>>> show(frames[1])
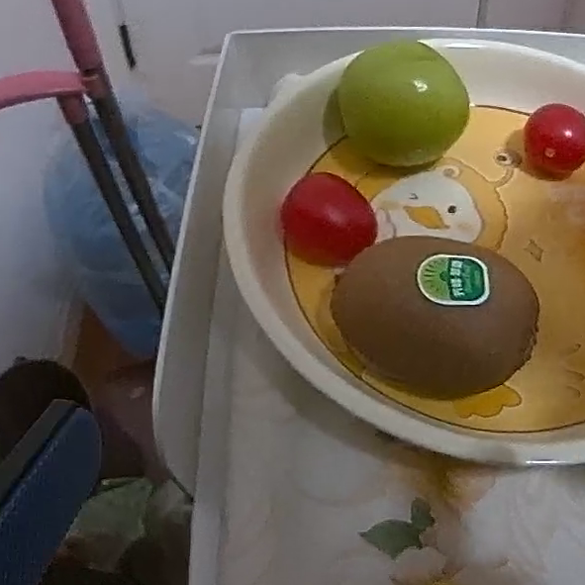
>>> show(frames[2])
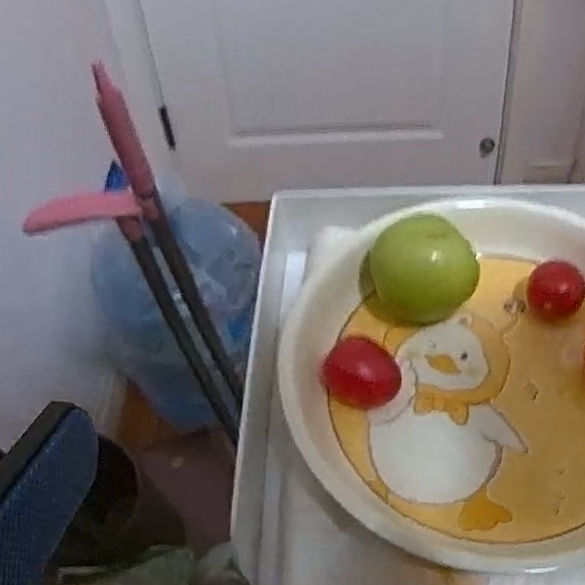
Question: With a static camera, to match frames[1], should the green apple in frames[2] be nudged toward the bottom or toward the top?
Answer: toward the top

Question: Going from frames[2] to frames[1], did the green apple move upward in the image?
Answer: yes

